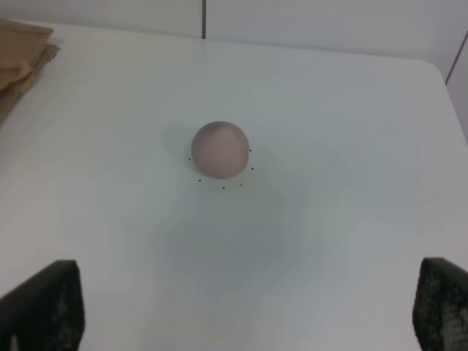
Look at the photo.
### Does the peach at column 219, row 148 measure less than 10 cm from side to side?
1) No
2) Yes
2

